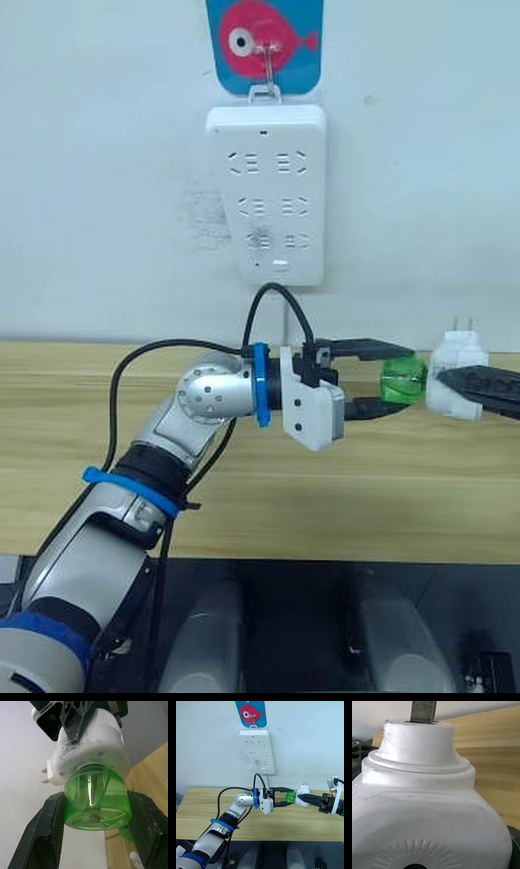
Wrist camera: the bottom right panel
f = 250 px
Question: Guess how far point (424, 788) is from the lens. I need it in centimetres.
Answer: Looks like 7.3 cm.

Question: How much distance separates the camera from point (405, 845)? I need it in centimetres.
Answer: 7.0 cm or so.

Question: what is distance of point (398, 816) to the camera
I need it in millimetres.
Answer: About 67 mm.

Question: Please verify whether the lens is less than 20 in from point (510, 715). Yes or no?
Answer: yes

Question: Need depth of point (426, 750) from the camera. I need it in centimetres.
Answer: Around 7.4 cm.

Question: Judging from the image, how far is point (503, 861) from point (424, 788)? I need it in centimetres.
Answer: My estimate is 3.2 cm.

